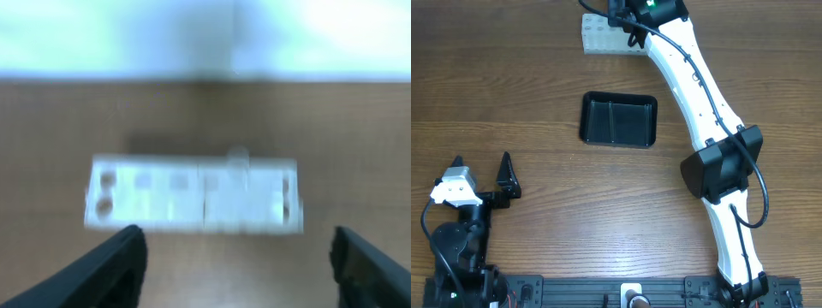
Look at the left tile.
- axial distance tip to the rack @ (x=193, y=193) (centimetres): 12
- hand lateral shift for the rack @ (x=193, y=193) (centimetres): 4 to the left
